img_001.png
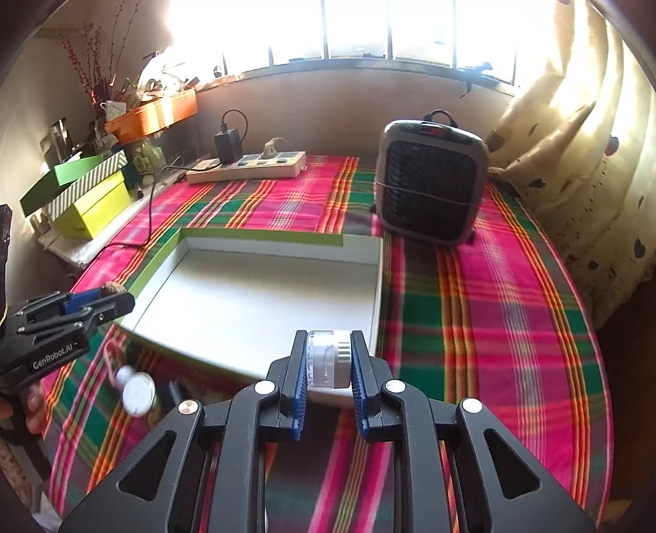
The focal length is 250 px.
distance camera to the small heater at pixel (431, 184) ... 0.223 m
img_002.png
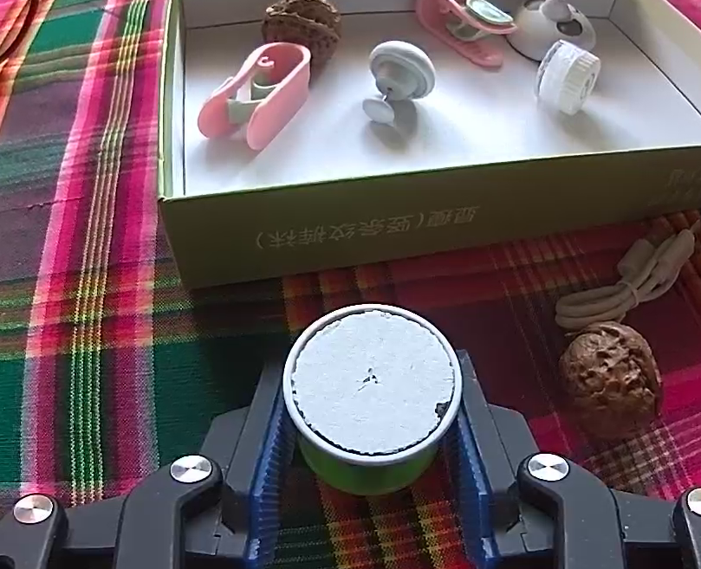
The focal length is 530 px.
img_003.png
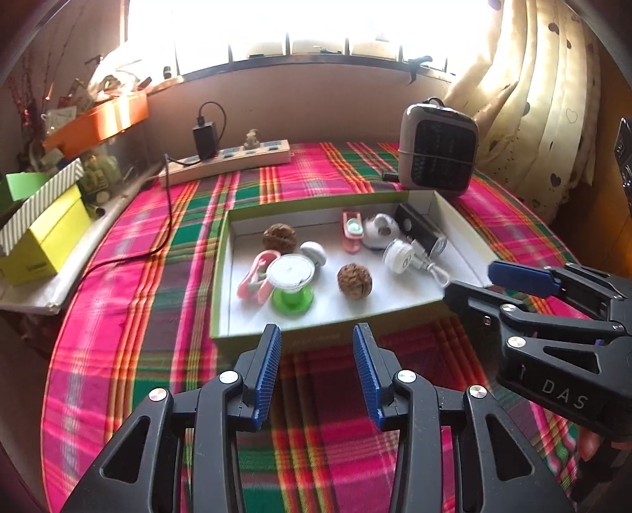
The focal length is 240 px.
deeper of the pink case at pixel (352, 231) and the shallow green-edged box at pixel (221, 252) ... the pink case
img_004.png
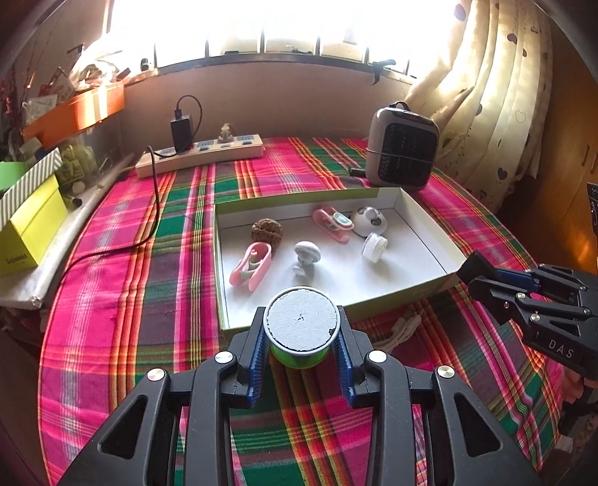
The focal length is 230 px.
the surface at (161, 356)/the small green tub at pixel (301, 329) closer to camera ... the small green tub at pixel (301, 329)
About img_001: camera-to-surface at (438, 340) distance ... 0.191 m
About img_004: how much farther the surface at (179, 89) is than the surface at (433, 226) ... 0.163 m
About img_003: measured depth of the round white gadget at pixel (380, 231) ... 0.228 m
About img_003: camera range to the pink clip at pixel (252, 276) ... 0.194 m
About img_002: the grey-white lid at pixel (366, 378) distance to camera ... 0.099 m
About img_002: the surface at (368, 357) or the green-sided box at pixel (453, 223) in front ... the surface at (368, 357)
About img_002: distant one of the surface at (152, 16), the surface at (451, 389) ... the surface at (152, 16)
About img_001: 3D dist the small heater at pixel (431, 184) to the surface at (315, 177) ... 0.243 m
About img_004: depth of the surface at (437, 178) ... 0.433 m
